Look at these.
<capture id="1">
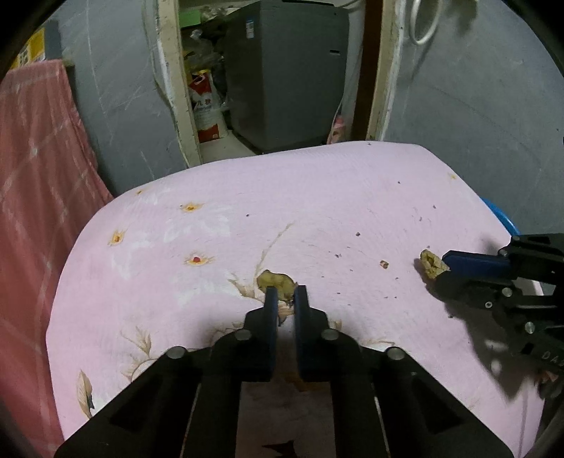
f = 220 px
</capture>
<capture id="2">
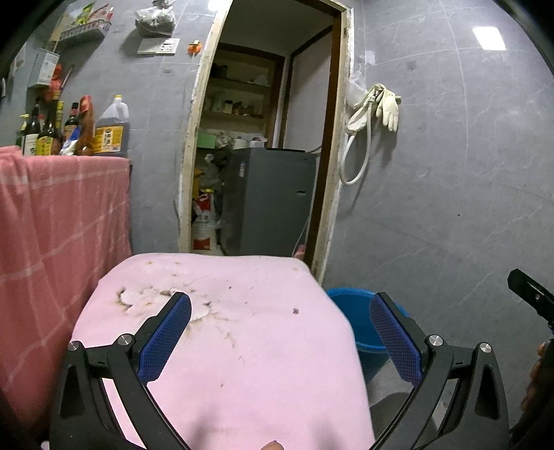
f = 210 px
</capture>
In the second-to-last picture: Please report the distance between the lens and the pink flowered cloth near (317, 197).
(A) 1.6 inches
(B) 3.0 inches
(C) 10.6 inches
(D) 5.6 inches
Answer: (D)
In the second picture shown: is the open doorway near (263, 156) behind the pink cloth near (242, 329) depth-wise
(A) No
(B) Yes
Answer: (B)
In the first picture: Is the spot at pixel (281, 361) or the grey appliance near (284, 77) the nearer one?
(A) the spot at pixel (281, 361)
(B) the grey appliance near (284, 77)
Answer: (A)
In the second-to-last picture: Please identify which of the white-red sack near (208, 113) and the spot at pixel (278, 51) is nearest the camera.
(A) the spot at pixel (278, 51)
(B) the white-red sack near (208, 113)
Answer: (A)
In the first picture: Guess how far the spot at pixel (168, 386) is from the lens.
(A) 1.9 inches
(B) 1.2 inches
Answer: (A)
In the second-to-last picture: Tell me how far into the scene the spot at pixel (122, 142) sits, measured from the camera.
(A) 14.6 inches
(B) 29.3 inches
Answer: (A)
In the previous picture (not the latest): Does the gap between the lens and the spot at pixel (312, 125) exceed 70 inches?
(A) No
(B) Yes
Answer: (A)
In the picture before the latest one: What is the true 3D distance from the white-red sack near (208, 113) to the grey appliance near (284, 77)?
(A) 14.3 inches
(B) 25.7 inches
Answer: (B)
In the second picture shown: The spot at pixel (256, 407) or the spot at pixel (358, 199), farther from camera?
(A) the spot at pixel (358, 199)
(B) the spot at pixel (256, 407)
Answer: (A)
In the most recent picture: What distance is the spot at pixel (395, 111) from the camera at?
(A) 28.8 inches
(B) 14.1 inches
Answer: (A)
